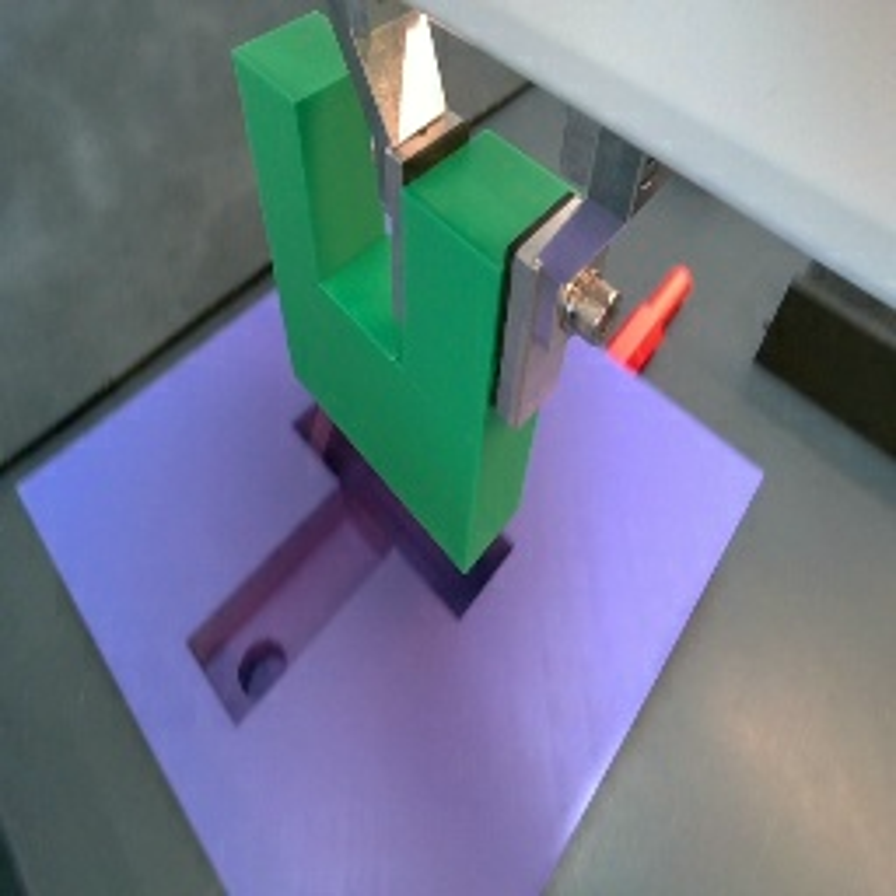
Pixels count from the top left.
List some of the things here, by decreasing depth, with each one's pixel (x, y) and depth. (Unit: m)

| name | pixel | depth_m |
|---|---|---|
| red plastic object | [635, 344] | 0.325 |
| black rectangular block | [827, 337] | 0.309 |
| purple square board | [414, 747] | 0.185 |

